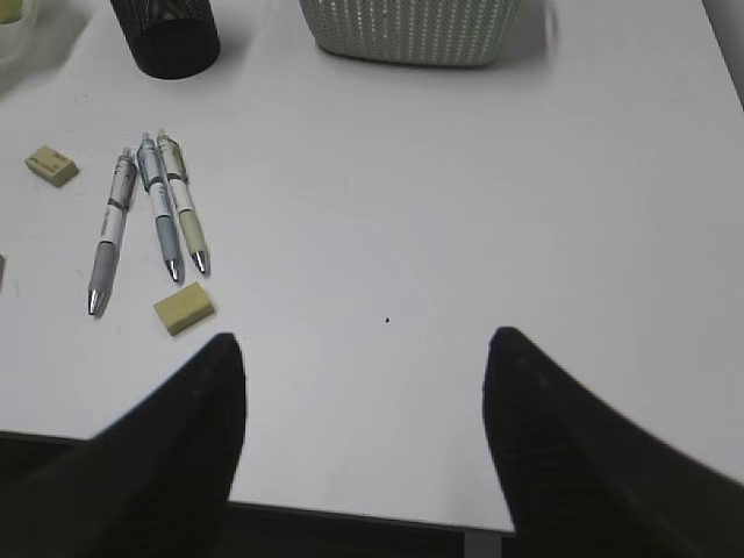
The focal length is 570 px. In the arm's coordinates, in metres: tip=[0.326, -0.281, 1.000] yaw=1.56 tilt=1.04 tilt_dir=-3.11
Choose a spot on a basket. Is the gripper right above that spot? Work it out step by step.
Basket: pixel (403, 31)
Where the gripper would land: (389, 544)
Error right in the picture ≈ 0.024 m
Error up in the picture ≈ 0.357 m
Picture right, in the arm's axes = (cos(yaw), sin(yaw)) = (cos(1.56), sin(1.56)) = (0.011, 1.000)
Picture up, in the arm's axes = (-sin(yaw), cos(yaw)) = (-1.000, 0.011)
Move = error right × picture right + error up × picture up = 0.024 × (0.011, 1.000) + 0.357 × (-1.000, 0.011) = (-0.357, 0.028) m
Target = tip + move = (0.326, -0.281) + (-0.357, 0.028) = (-0.031, -0.253) m
Length of the move = √((-0.357)² + 0.028²) = 0.358 m
Lined up (within 0.02 m)? 0.358 ≥ 0.02, so no
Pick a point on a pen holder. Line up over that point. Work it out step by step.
Pen holder: pixel (171, 34)
Where the gripper would land: (389, 544)
Error right in the picture ≈ -0.157 m
Error up in the picture ≈ 0.354 m
Picture right, in the arm's axes = (cos(yaw), sin(yaw)) = (cos(1.56), sin(1.56)) = (0.011, 1.000)
Picture up, in the arm's axes = (-sin(yaw), cos(yaw)) = (-1.000, 0.011)
Move = error right × picture right + error up × picture up = -0.157 × (0.011, 1.000) + 0.354 × (-1.000, 0.011) = (-0.356, -0.153) m
Target = tip + move = (0.326, -0.281) + (-0.356, -0.153) = (-0.030, -0.434) m
Length of the move = √((-0.356)² + (-0.153)²) = 0.387 m
Lined up to begin with (within 0.02 m)? 0.387 ≥ 0.02, so no
